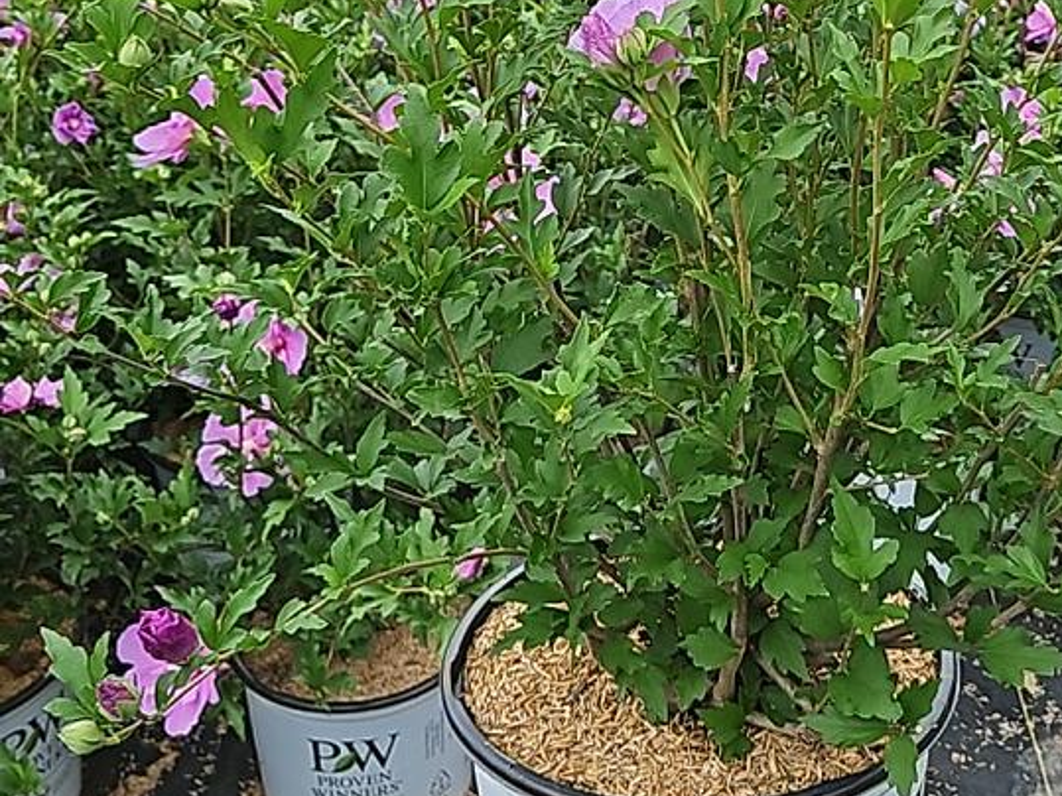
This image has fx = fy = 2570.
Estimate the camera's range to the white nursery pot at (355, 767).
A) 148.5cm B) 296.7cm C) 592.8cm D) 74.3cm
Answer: B) 296.7cm
